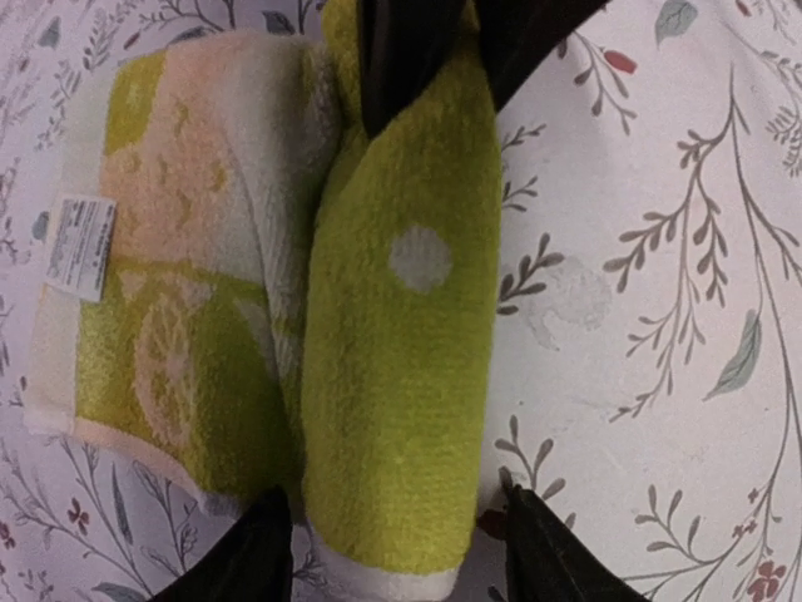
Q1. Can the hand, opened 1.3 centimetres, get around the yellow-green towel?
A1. no

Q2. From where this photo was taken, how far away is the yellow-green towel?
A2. 6.0 centimetres

